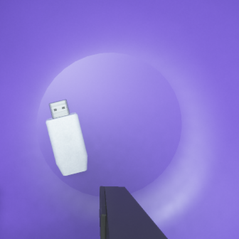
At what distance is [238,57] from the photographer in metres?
0.17

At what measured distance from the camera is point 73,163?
175 mm

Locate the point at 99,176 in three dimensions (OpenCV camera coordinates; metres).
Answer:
(-0.009, 0.027, 0.186)

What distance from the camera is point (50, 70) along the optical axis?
17.5 centimetres

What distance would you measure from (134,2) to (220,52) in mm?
43

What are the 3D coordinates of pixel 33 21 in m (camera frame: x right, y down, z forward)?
(-0.036, -0.041, 0.163)

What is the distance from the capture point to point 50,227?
7.05 inches

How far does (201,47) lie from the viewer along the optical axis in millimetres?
179

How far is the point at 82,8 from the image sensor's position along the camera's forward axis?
0.17 metres

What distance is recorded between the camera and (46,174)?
0.18 metres

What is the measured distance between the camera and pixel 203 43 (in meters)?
0.18

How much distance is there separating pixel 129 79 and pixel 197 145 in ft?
0.15

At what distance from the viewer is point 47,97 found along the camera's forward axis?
6.96 inches

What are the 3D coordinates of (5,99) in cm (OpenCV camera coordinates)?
(-5.0, -0.9, 17.1)
